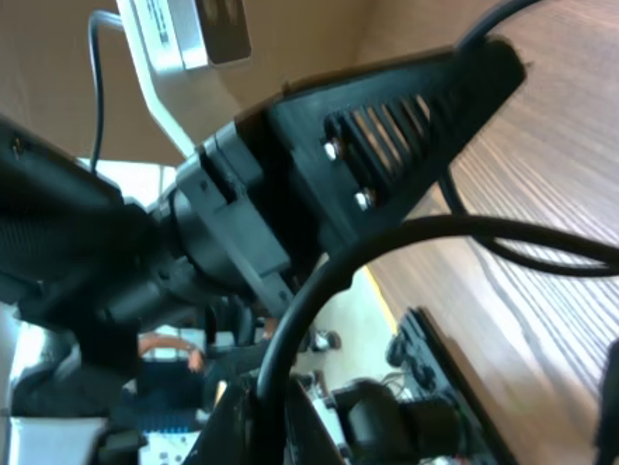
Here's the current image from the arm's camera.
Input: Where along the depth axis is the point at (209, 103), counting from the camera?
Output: The point at (209, 103) sits about 16.1 cm away.
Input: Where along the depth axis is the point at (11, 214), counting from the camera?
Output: The point at (11, 214) sits about 16.3 cm away.
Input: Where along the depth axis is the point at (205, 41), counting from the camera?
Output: The point at (205, 41) sits about 15.0 cm away.
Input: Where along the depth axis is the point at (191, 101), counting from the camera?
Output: The point at (191, 101) sits about 15.8 cm away.
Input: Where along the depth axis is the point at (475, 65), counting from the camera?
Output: The point at (475, 65) sits about 14.6 cm away.
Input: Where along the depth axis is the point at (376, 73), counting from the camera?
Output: The point at (376, 73) sits about 14.8 cm away.
